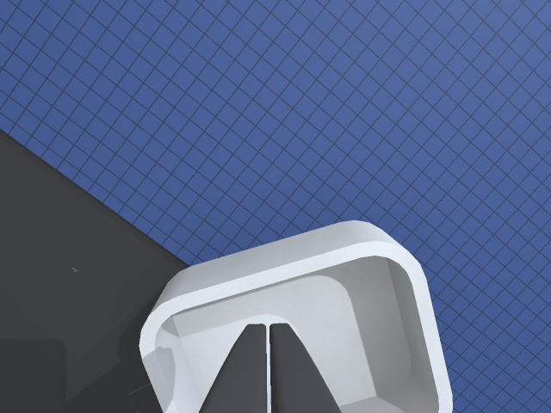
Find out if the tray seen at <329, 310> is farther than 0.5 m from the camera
no
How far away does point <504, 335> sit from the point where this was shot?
0.214 m
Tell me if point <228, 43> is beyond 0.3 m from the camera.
no
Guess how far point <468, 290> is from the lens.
0.207 m
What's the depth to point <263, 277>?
0.162 m
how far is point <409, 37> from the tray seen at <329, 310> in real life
0.138 m
